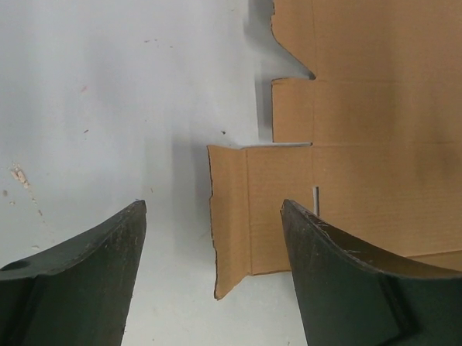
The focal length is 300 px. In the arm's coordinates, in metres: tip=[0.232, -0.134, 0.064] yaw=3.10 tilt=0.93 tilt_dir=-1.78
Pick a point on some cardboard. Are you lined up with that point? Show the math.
Cardboard: at (378, 114)
Going straight down, the gripper lands at: (195, 191)
Gap right in the image ≈ 0.143 m
Gap up in the image ≈ 0.058 m
Image right, in the arm's axes = (cos(yaw), sin(yaw)) = (cos(3.10), sin(3.10)) = (-0.999, 0.042)
Image up, in the arm's axes = (-sin(yaw), cos(yaw)) = (-0.042, -0.999)
Move = gap right × image right + gap up × image up = 0.143 × (-0.999, 0.042) + 0.058 × (-0.042, -0.999) = (-0.145, -0.052) m
New position = tip + move = (0.232, -0.134) + (-0.145, -0.052) = (0.087, -0.186) m
Length of the move = √((-0.145)² + (-0.052)²) = 0.154 m
Lined up (within 0.02 m)? 0.154 ≥ 0.02, so no
